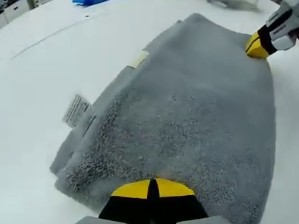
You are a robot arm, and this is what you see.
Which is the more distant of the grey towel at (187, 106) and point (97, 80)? I'd go with point (97, 80).
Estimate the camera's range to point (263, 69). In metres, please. Roughly 0.191 m.
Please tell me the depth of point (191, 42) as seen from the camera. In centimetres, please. 21.2 cm from the camera.
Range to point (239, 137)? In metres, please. That's 0.128 m.
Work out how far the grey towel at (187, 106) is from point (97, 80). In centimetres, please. The distance is about 12.0 cm.
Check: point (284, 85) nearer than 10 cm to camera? nope
